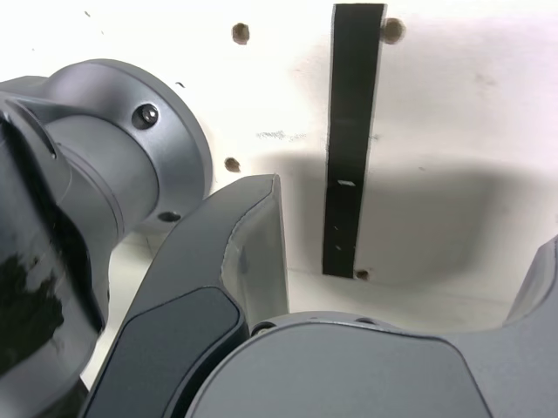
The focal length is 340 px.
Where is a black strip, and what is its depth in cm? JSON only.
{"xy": [357, 22], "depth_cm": 13.6}
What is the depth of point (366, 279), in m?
0.212
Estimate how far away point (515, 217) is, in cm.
16.6
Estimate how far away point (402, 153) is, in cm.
16.2
